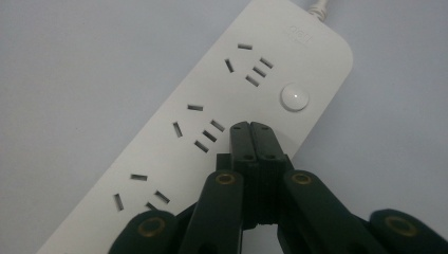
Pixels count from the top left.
What's the round white button's width? A rough figure will do. 14 mm
How far would I have to move to get from the strip near (160, 156) to the round white button near (295, 97) in a straight line? A rough figure will do. 72 mm
Please report the distance between the lens and the round white button. A rough figure will do. 116 mm
